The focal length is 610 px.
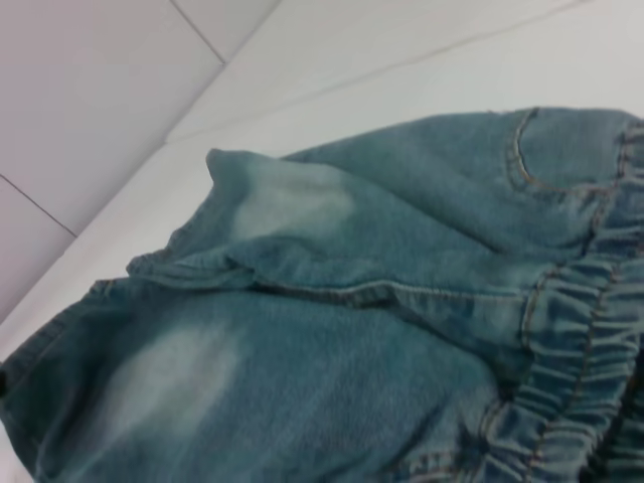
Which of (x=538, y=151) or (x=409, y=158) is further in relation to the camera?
(x=409, y=158)

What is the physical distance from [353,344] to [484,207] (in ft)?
0.340

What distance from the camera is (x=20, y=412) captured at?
506mm

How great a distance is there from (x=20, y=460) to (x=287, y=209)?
0.982ft

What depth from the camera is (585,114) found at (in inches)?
12.94

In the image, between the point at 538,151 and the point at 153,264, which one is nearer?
the point at 538,151

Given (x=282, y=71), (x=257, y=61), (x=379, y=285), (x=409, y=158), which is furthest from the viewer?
(x=257, y=61)

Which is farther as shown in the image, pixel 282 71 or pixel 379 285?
pixel 282 71

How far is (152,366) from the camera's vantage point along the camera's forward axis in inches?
18.58

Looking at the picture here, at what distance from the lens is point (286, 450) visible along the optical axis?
1.021 ft

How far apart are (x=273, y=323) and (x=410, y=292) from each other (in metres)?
0.119

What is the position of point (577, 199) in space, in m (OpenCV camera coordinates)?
(0.120, -0.021, 0.297)

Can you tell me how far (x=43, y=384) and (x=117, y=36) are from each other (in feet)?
2.043

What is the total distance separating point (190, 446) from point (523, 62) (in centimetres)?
34.9

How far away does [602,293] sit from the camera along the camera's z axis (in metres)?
0.248

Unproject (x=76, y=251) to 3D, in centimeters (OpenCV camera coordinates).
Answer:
(-34.9, 1.1, 85.4)

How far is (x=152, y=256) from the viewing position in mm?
604

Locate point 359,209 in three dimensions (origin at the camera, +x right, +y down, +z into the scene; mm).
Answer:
(22, -23, 414)

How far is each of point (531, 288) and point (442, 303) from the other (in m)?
0.045

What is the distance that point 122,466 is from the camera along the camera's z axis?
38.3 cm

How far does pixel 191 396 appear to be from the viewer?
0.404m

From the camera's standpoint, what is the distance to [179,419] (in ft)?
1.293

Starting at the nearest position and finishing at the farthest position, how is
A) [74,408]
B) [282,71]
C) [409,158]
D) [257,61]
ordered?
[409,158] < [74,408] < [282,71] < [257,61]
